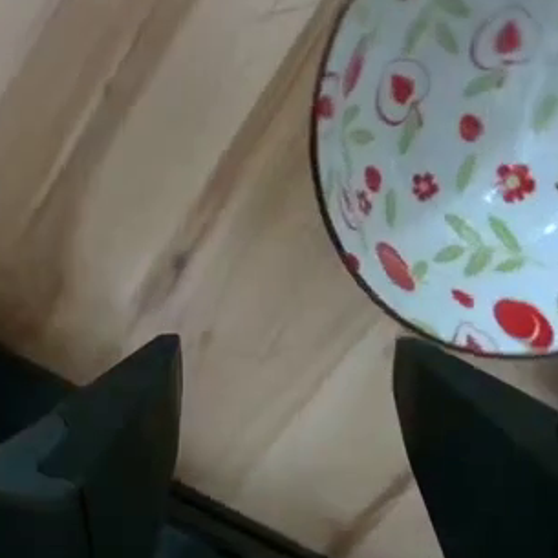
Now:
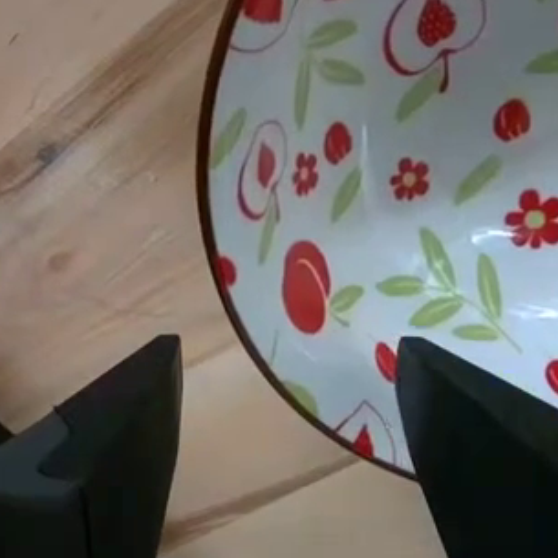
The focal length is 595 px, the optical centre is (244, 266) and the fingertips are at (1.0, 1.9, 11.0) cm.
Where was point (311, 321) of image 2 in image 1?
[408, 284]
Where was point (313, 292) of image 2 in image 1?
[400, 269]
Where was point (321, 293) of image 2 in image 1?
[404, 269]
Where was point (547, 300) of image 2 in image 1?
[544, 227]
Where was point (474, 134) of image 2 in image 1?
[451, 144]
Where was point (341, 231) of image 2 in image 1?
[397, 231]
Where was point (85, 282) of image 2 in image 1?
[228, 344]
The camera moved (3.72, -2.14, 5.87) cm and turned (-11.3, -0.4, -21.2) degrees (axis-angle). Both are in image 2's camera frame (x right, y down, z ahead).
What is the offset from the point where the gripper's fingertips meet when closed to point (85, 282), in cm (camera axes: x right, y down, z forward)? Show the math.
Match in image 1: (228, 344)
Lens distortion: small
Corrected for the turn = (228, 344) rotated by (11.3, 0.4, 21.2) degrees = (227, 219)
Parallax in x = 227 − 85 = 142 px
Pixels from centre = 227 − 244 = -17 px
Depth = (focal length × move right − pixels from centre × move ahead) ÷ parallax = (595 × 3.72 − (-17) × 5.87) ÷ 142 = (2213.4 − (-99.79)) ÷ 142 = 2313.19 ÷ 142 = 16.3 cm
Right of the camera = (x − centre x) × depth ÷ focal length = (85 − 244) × 16.3 ÷ 595 = -4.4 cm
Down from the camera = (y − centre y) × depth ÷ focal length = (282 − 266) × 16.3 ÷ 595 = 0.4 cm
From the fingertips = (right, down, depth) − fingertips = (-4.4, 0.4, 16.3) − (1.0, 1.9, 11.0) = (-5.4, -1.5, 5.3) cm
Would closing now pinch that exact spot? no
